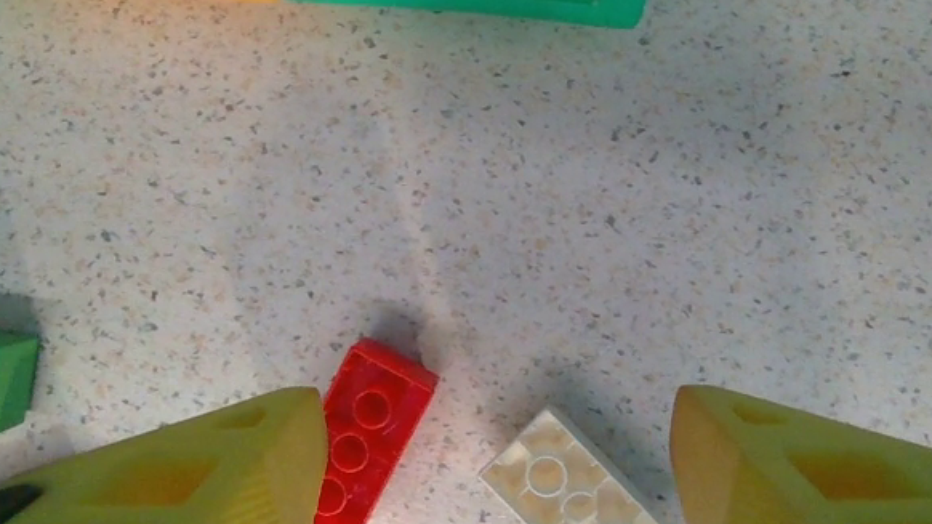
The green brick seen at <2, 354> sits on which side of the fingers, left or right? Left.
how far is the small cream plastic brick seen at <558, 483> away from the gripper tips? 127 mm.
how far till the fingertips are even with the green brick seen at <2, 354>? 98 mm.
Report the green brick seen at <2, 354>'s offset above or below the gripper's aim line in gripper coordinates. Down: 75 mm.
